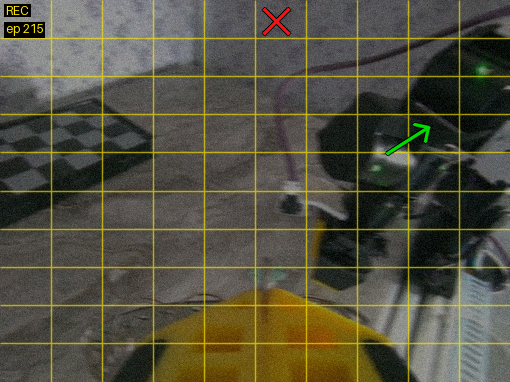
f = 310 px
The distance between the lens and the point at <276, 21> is 795 millimeters.
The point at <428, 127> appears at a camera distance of 235 millimeters.
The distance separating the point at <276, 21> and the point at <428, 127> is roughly 687 millimeters.
